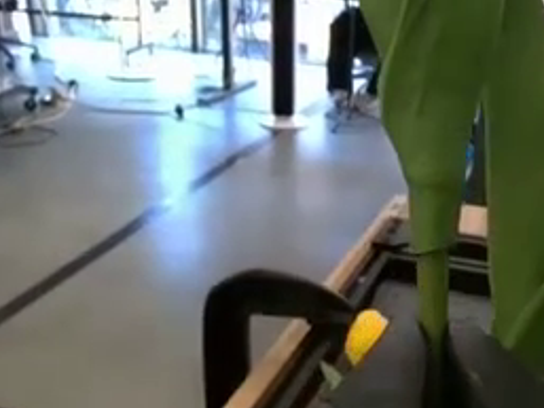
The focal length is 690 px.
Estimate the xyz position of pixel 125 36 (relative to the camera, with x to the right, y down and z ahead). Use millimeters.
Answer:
(-1010, -1181, 5116)

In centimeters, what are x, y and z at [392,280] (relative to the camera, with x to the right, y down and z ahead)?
(9.7, 6.1, 54.0)

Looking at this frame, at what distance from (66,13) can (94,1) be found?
0.21 metres

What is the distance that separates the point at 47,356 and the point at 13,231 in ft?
2.99

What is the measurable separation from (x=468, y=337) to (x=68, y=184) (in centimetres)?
322.1

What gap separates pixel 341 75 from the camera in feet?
14.11

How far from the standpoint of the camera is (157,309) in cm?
216.4

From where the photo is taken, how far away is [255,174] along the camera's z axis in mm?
3299

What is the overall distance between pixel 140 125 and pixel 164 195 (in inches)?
42.25

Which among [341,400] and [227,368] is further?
[227,368]

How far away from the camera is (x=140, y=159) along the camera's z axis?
3.49m

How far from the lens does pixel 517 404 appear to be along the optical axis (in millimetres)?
70

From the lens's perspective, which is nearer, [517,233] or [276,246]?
[517,233]

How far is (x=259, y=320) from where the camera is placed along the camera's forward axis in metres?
0.48

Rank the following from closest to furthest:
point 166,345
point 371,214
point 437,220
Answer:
point 437,220 → point 166,345 → point 371,214

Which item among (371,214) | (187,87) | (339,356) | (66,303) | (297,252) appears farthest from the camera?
(187,87)

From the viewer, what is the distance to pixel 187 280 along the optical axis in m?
2.34

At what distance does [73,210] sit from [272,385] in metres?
2.65

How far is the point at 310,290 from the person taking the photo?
44.9 cm

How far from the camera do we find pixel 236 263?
2454mm

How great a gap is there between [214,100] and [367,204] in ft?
6.10

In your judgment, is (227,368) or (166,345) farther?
(166,345)

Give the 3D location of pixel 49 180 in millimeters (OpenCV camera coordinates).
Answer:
(-975, -99, 3240)
